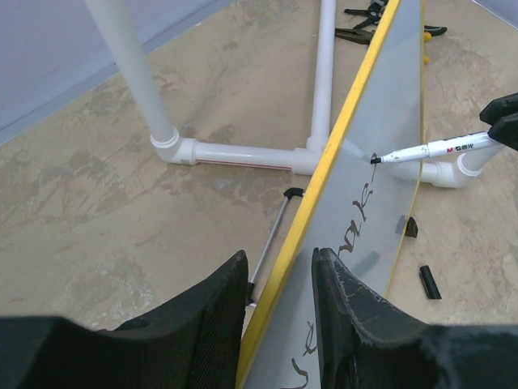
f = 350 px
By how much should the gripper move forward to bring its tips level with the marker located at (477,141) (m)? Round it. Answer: Roughly 0.08 m.
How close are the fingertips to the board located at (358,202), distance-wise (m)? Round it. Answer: Roughly 0.08 m.
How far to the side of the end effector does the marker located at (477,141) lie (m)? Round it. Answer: Right by 0.11 m.
